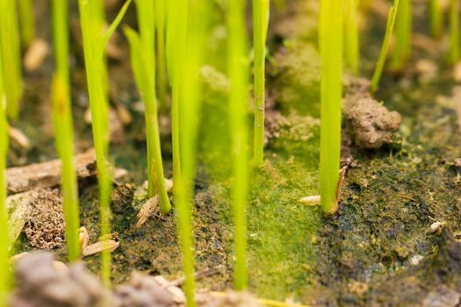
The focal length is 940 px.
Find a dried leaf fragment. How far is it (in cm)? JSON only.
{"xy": [100, 247], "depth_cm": 19.1}
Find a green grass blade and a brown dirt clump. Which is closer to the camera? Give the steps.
Green grass blade: at (150, 113), depth ≈ 17.5 cm
Brown dirt clump: at (46, 220), depth ≈ 19.9 cm
Depths: 17.5 < 19.9
Closer: green grass blade
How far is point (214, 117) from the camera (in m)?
0.23
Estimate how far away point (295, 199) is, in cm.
19.9
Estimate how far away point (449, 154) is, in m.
0.21
